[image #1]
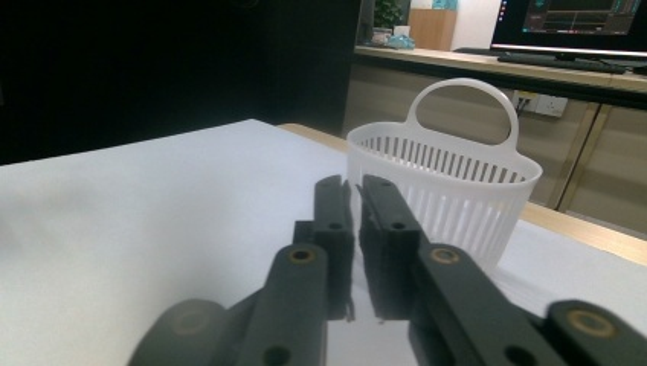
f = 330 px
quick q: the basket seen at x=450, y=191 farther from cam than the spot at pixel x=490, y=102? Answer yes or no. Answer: no
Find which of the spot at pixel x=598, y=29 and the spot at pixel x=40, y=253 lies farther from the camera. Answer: The spot at pixel x=598, y=29, it's more distant.
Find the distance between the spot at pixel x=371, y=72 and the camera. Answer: It's 1.68 meters away.
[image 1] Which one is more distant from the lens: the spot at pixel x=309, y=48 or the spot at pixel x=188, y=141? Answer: I'd go with the spot at pixel x=309, y=48.
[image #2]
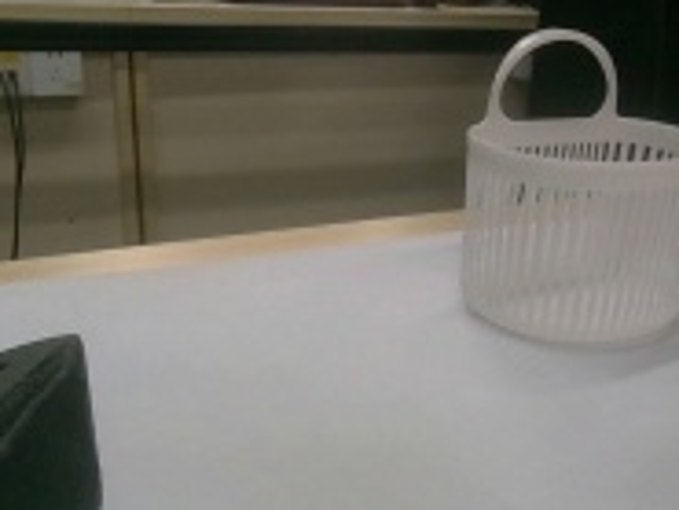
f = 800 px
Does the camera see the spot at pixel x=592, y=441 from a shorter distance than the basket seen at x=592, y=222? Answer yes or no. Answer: yes
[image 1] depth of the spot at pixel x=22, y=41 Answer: Depth: 0.78 meters.
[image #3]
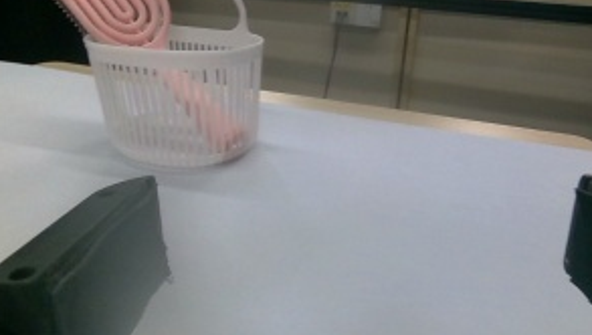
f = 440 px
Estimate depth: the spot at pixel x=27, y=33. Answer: Roughly 1.43 meters.
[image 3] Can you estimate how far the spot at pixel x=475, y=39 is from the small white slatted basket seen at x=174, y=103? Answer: Estimated: 1.30 meters.
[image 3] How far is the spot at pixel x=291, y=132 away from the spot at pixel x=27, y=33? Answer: The distance is about 1.37 meters.
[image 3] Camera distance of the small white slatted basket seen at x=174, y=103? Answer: About 0.32 meters.
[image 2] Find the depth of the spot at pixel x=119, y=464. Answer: Close to 0.29 meters.
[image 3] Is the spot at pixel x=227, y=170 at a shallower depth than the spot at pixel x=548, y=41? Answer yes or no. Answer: yes
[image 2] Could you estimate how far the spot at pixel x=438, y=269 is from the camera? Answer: It's roughly 0.48 meters from the lens.
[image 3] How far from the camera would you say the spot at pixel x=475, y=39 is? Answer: Its depth is about 1.37 meters.
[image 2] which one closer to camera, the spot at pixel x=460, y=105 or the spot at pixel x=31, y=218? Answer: The spot at pixel x=31, y=218, by the look of it.
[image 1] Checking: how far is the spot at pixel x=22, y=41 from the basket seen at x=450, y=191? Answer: Approximately 1.03 meters.
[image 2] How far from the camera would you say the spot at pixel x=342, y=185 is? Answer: Looks like 1.74 meters.
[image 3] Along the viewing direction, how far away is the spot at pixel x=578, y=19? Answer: I'd estimate 1.18 meters.
